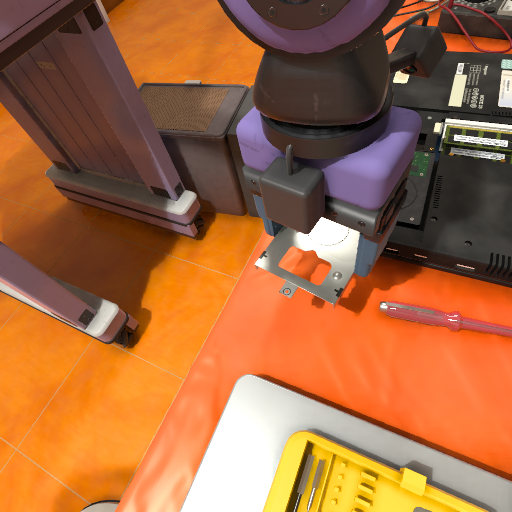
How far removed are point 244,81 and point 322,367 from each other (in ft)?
6.416

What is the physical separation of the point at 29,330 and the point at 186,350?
620 millimetres

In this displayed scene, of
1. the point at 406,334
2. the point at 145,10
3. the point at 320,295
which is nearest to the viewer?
the point at 320,295

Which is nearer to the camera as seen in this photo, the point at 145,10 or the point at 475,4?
the point at 475,4

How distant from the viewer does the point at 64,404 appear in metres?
1.073

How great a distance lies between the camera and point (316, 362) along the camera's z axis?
28.8 cm

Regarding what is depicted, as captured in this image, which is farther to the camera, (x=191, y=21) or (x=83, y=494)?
(x=191, y=21)

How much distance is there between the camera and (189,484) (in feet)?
0.834

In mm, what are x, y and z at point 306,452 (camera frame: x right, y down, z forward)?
(35, 134, 232)

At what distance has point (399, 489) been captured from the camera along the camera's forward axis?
0.214 m

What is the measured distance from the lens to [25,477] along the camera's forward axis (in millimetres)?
975

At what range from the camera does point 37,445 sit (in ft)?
3.341

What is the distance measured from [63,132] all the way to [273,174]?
4.196ft

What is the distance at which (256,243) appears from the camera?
129.2cm

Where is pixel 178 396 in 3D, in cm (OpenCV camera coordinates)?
(-6.6, 12.0, 29.1)

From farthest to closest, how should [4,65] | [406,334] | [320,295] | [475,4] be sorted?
[4,65], [475,4], [406,334], [320,295]

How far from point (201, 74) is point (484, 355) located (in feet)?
7.119

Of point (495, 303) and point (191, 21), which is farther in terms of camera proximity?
point (191, 21)

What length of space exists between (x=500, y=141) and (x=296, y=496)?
382 millimetres

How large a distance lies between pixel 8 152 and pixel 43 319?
1.203m

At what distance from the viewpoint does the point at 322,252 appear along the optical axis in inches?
10.85

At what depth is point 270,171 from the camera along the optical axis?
18.8 cm

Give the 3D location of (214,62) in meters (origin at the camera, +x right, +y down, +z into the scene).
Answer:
(-0.254, -1.186, 2.082)
